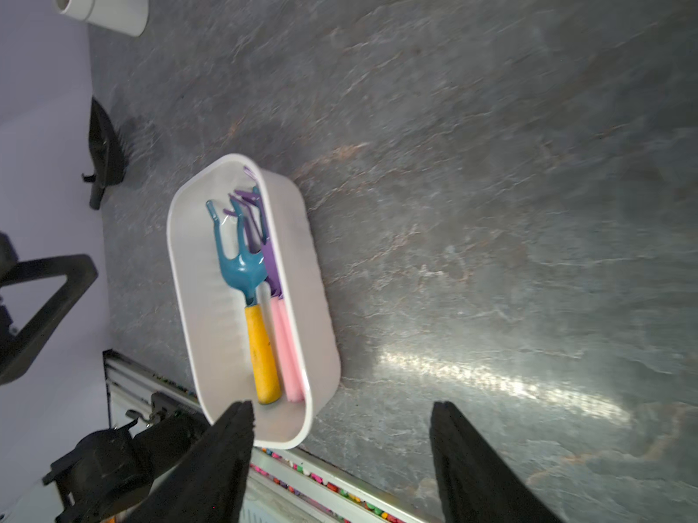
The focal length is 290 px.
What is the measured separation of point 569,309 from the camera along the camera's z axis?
0.197 metres

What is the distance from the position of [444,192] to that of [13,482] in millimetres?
826

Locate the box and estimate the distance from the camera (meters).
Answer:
[313, 280], 0.272 meters

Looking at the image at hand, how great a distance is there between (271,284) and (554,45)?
0.947 feet

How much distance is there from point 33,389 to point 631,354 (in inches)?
32.48

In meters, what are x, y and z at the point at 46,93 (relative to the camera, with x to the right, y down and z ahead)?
(-0.542, -0.281, 0.499)

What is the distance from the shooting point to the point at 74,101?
52.9 centimetres

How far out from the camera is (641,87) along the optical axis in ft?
0.559

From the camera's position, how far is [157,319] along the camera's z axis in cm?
47.4

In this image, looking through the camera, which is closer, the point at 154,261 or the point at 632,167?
the point at 632,167

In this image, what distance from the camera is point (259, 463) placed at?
371 mm

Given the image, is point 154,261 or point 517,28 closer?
point 517,28

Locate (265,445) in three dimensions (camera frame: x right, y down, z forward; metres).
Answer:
(-0.076, 0.154, 0.264)

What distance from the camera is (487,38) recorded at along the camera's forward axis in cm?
20.5

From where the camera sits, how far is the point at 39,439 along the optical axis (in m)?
0.525

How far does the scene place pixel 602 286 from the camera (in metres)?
0.187

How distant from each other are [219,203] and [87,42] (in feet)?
1.754

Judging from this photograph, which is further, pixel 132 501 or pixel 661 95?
pixel 132 501
